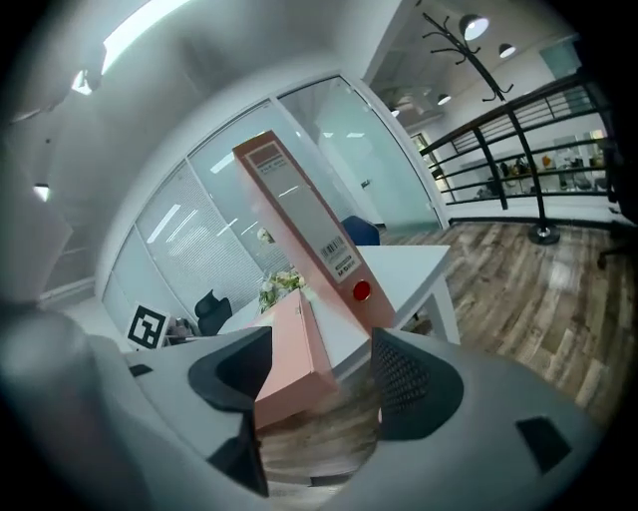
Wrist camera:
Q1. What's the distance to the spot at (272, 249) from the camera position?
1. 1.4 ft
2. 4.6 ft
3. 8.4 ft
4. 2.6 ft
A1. 2.

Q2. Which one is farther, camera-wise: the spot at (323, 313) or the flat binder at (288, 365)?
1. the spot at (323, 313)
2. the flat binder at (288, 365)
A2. 1.

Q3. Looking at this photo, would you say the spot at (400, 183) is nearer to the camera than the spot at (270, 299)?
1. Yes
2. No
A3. 2.

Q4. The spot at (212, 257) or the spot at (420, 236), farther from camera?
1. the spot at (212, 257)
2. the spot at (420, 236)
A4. 2.

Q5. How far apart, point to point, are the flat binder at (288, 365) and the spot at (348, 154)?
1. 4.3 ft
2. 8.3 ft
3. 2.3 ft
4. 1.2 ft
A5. 2.

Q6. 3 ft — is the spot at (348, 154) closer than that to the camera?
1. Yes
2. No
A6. 2.

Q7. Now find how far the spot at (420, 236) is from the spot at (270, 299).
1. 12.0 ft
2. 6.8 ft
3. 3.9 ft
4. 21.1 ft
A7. 2.

